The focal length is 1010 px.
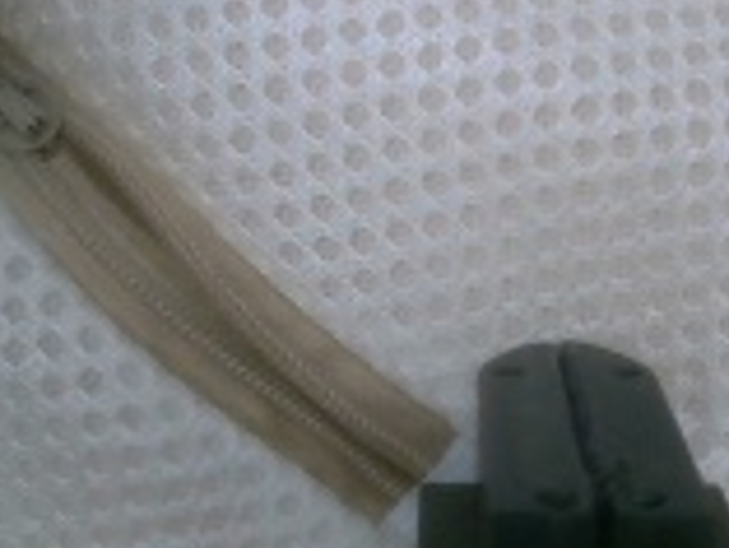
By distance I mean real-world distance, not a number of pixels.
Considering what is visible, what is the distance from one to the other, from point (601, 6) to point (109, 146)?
60 millimetres

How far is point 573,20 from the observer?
0.385ft

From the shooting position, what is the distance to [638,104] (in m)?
0.113

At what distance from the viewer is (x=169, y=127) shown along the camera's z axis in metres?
0.124

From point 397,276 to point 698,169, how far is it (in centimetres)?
3.6

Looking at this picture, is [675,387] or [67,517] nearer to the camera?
[675,387]

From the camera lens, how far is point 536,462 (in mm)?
77

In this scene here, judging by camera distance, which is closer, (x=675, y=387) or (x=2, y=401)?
(x=675, y=387)

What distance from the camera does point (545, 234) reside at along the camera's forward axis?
0.113 meters

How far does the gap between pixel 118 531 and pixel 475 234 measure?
53 millimetres

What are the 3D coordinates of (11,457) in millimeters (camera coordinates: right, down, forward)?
(-40, 21, 119)

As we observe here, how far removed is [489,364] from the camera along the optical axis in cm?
9.2

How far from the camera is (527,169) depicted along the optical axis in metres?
0.115

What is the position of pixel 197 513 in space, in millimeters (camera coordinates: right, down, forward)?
(-19, 27, 115)

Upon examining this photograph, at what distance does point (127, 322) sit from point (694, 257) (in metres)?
0.065

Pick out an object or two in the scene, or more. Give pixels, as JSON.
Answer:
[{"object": "mesh bag", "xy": [527, 30]}]

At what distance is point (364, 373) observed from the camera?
109 millimetres
